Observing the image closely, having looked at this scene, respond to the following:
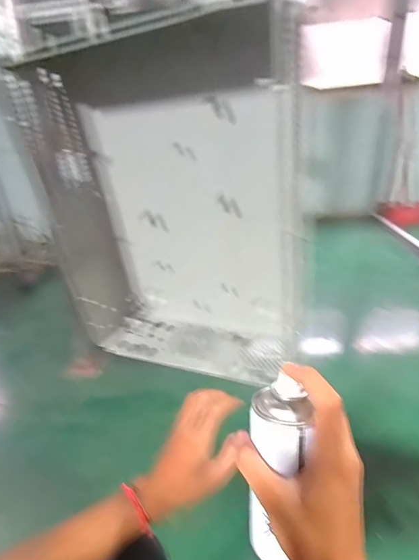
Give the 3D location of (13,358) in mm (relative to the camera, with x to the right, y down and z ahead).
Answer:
(-993, 394, 1817)

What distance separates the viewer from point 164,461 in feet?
1.564

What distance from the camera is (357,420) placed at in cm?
120.4

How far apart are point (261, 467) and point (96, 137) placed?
0.481 metres

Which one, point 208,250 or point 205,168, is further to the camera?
point 208,250

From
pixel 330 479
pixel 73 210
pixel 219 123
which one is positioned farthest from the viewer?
pixel 73 210

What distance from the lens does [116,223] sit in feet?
1.987

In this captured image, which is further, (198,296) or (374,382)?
(374,382)

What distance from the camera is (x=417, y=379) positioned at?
5.218 ft

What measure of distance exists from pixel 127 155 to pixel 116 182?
46 millimetres

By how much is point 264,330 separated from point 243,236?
0.561 ft

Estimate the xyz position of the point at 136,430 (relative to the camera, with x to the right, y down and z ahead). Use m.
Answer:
(-0.281, 0.578, 1.390)

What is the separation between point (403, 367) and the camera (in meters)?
1.650

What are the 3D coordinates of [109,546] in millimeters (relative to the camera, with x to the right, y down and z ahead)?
(-115, 305, 403)

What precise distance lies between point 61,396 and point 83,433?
18.3 cm

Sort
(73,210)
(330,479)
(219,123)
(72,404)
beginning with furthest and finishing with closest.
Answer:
(72,404) → (73,210) → (219,123) → (330,479)

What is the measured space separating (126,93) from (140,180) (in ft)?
0.377

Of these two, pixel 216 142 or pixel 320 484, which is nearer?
pixel 320 484

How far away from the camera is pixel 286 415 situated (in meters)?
0.307

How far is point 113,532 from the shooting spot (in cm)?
40.9

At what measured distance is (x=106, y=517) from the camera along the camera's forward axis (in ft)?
1.359

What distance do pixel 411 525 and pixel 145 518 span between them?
36.24 inches

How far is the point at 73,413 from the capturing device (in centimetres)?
143.3
